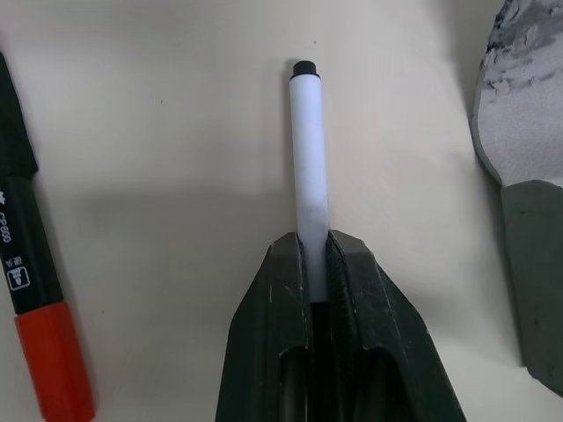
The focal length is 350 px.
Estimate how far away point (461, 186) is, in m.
0.109
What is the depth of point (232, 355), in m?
0.060
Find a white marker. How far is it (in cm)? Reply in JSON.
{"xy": [305, 92], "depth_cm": 9.8}
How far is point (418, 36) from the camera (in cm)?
11.6
